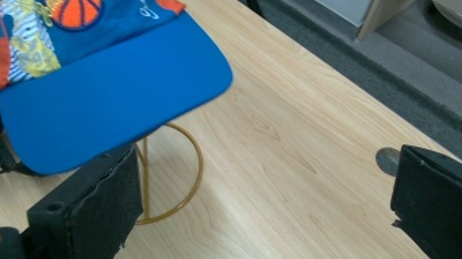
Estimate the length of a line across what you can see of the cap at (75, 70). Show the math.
Actual size: about 14.6 cm
Opposite edges: (3, 121), (176, 1)
Size in the image = sqrt((176 - 3)^2 + (121 - 1)^2) = 211 px
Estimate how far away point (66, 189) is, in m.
0.067
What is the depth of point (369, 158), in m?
0.434
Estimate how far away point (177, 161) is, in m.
0.413
